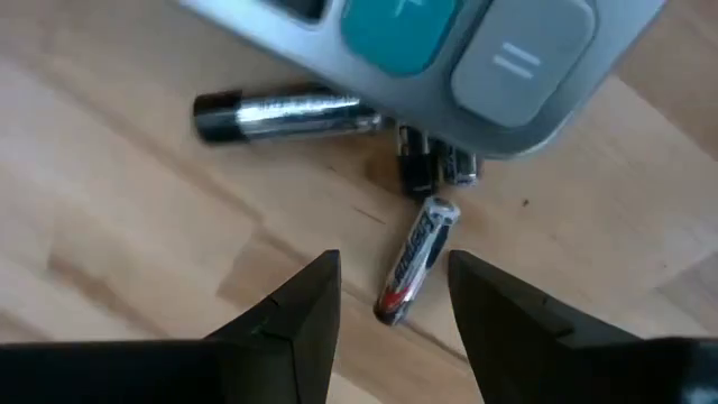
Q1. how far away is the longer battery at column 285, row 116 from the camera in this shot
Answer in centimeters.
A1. That's 8.7 centimeters.

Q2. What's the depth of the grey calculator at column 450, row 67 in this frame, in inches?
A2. 2.5 inches.

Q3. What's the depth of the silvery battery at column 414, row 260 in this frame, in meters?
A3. The silvery battery at column 414, row 260 sits about 0.101 meters away.

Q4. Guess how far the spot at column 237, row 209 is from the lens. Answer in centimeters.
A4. Maybe 11.2 centimeters.

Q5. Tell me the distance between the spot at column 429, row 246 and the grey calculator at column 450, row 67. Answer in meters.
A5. That's roughly 0.050 meters.

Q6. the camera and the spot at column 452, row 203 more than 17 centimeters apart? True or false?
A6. False

